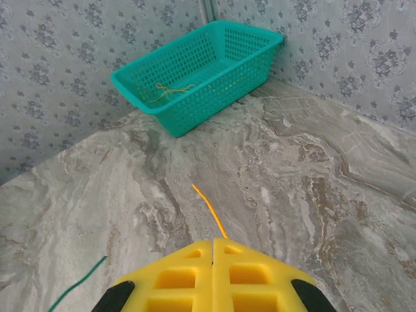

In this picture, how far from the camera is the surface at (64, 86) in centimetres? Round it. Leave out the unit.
62
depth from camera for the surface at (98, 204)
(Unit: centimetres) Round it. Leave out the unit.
48
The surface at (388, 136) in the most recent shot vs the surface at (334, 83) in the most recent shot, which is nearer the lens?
surface at (388, 136) in the most recent shot
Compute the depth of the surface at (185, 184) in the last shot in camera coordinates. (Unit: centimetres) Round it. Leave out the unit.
46
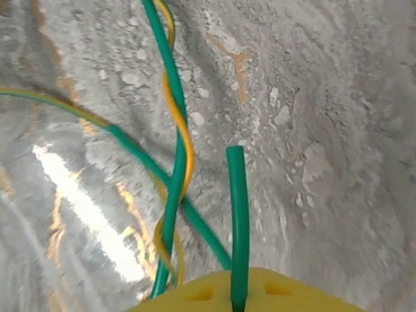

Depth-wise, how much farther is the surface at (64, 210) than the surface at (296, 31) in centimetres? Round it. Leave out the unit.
3
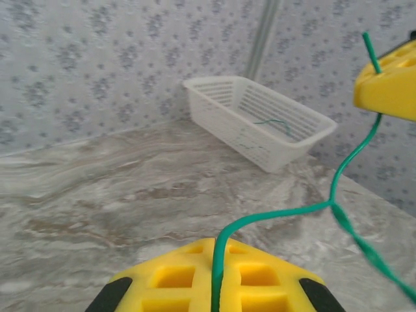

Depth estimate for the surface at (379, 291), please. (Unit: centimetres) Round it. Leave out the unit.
38
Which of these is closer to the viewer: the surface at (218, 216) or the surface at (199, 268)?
surface at (199, 268)
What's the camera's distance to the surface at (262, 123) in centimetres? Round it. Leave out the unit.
77
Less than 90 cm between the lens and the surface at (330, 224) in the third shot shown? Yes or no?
yes
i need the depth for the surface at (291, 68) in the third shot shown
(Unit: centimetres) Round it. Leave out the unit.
75
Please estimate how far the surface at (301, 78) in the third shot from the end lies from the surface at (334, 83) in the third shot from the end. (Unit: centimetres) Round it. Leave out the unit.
9
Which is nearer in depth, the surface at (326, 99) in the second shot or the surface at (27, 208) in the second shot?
surface at (326, 99) in the second shot
